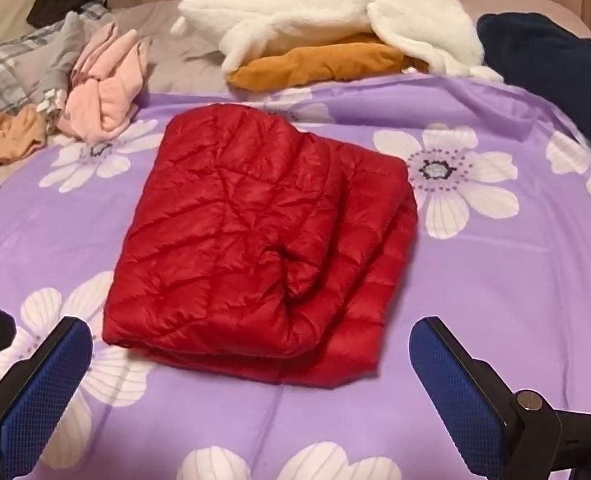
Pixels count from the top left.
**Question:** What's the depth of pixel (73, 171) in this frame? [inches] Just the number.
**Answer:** 23.5

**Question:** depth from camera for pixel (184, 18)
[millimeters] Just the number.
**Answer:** 600

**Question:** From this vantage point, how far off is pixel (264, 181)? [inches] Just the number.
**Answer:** 12.0

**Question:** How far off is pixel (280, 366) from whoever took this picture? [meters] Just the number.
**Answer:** 0.283

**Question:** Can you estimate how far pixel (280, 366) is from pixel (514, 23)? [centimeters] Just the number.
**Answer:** 60.1

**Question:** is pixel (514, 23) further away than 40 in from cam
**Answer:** no

